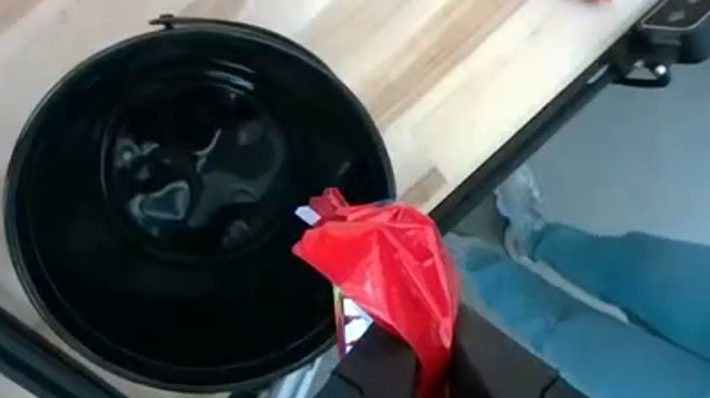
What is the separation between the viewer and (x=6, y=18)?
0.29m

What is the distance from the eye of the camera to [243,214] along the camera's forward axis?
12.01 inches

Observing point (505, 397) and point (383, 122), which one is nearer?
point (505, 397)

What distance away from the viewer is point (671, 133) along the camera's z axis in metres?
1.54

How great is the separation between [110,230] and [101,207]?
0.01 meters

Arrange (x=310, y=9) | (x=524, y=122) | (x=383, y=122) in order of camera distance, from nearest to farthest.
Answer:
(x=310, y=9), (x=383, y=122), (x=524, y=122)

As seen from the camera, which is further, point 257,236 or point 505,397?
point 257,236

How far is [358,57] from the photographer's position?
13.51 inches

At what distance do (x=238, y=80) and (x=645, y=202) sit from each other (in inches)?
62.06

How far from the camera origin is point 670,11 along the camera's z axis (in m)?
0.37

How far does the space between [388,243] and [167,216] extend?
0.22m

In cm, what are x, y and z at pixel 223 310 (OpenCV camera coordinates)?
(-6.5, 5.6, 28.6)

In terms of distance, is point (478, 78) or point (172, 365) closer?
point (172, 365)

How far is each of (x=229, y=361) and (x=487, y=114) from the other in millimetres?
227

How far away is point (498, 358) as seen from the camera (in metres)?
0.08

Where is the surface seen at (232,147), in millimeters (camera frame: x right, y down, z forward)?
(-62, -26, 296)

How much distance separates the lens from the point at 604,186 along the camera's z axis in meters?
1.52

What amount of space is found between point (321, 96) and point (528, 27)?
0.618 ft

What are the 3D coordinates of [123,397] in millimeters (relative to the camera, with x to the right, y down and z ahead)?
(-143, 122, 352)

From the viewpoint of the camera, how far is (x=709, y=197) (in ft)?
5.40

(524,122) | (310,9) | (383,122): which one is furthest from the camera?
(524,122)

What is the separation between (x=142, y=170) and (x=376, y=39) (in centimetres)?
15.3

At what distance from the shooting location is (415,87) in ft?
1.18
